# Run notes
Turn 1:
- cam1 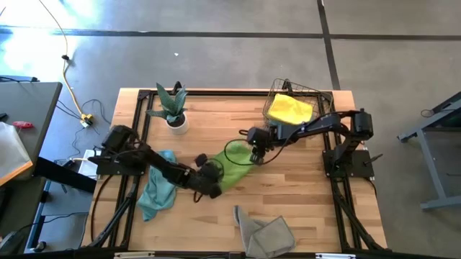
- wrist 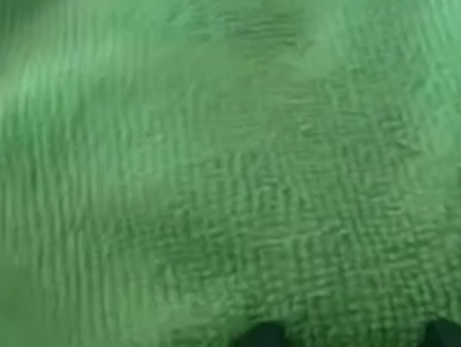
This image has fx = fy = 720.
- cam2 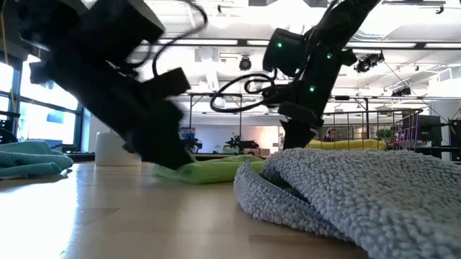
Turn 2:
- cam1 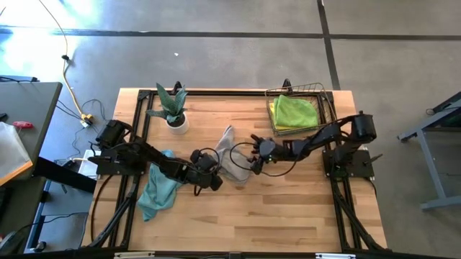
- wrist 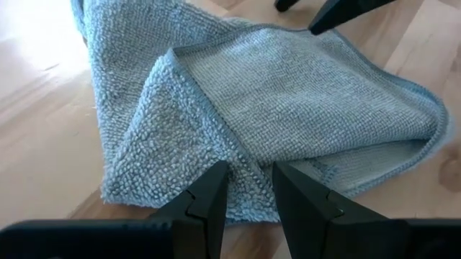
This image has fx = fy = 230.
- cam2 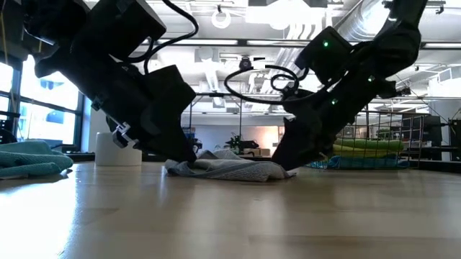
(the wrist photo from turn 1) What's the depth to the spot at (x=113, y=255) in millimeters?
Around 119 mm
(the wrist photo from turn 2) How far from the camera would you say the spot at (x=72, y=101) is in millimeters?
Around 142 mm
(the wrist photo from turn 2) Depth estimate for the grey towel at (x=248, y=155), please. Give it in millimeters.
Around 112 mm
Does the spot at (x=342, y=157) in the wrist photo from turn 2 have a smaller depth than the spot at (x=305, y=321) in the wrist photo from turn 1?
No
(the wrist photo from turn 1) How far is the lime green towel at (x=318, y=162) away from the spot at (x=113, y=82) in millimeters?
Around 40 mm
